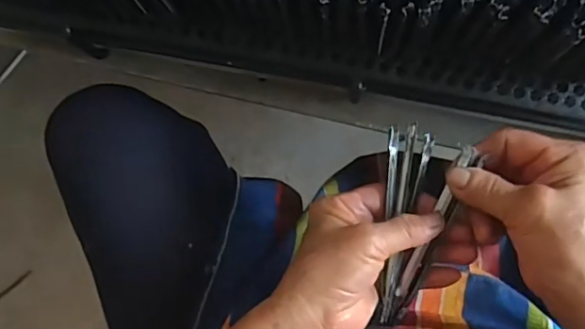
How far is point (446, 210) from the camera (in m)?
0.347
